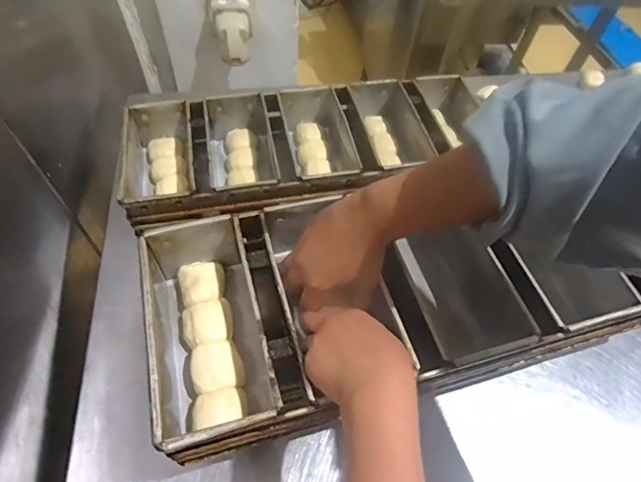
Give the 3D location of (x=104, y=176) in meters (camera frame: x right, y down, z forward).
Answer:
(-0.469, -0.140, 0.910)

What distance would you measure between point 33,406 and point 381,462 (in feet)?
1.301

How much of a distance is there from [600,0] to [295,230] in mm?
1151

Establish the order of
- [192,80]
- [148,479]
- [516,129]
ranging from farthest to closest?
1. [192,80]
2. [148,479]
3. [516,129]

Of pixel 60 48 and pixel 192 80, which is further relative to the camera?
pixel 192 80

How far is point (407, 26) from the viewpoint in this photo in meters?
1.614

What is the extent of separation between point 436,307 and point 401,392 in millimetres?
211

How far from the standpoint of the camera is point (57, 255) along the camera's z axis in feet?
1.788

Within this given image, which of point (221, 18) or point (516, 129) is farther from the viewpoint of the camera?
point (221, 18)

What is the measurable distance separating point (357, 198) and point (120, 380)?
38.5cm

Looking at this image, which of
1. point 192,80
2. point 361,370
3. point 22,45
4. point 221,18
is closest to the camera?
point 361,370

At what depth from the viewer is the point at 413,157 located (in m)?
0.732

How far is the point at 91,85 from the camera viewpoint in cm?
102.7

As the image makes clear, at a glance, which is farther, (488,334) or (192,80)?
(192,80)

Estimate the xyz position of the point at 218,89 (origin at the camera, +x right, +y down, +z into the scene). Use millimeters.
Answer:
(-290, -430, 1188)

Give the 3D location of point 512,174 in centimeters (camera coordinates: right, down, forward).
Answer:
(12.3, -4.3, 27.0)

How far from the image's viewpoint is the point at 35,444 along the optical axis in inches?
17.58

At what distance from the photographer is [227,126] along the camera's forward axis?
74.2 cm

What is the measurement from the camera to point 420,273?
516mm

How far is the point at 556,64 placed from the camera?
153.6 centimetres

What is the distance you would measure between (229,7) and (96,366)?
2.939 ft

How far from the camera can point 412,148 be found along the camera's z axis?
0.735m

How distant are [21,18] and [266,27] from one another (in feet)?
1.786
